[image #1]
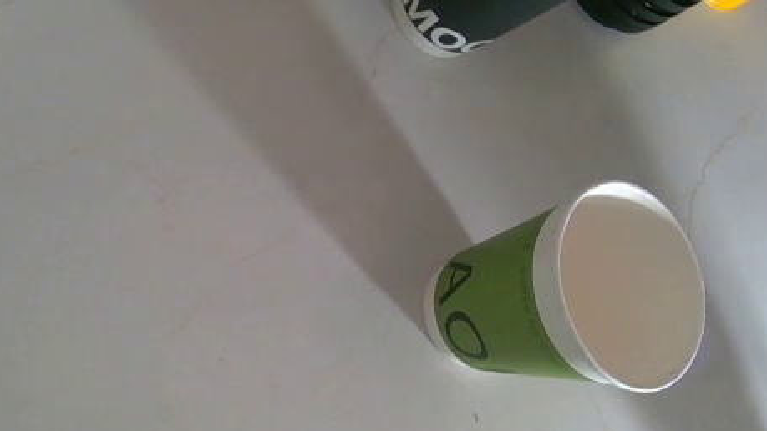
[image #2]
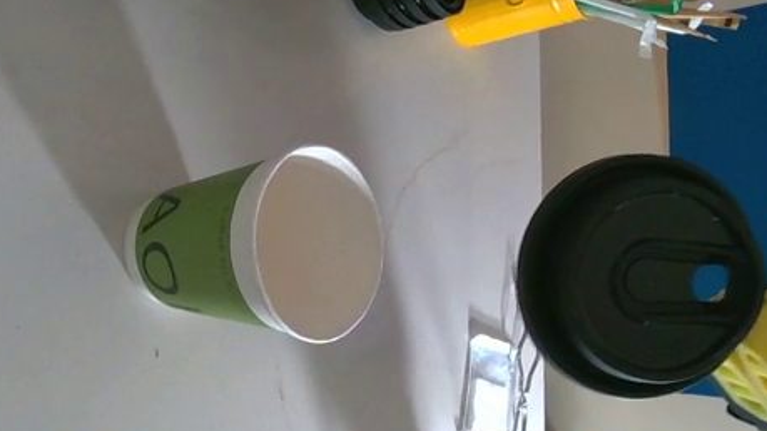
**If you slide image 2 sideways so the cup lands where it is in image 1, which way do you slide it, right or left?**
right

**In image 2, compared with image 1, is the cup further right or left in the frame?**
left

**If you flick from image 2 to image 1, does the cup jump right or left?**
right

